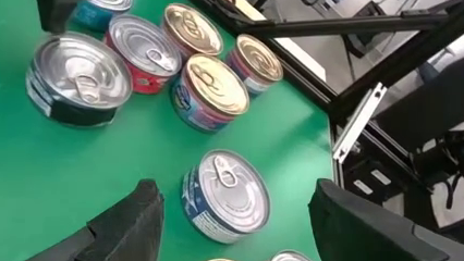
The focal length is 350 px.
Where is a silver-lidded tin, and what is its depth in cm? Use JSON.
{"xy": [80, 77], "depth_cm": 29.7}
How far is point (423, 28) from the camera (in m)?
0.529
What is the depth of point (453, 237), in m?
1.968
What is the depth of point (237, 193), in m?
0.333
